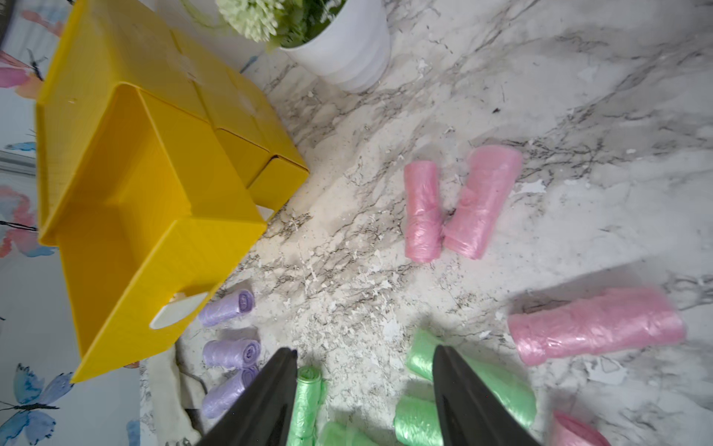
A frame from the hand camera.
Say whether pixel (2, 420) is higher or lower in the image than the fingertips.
Lower.

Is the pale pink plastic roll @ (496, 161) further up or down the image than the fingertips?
Up.

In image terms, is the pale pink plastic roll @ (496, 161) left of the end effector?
No.

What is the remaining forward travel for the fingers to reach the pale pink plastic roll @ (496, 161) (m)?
0.171m.

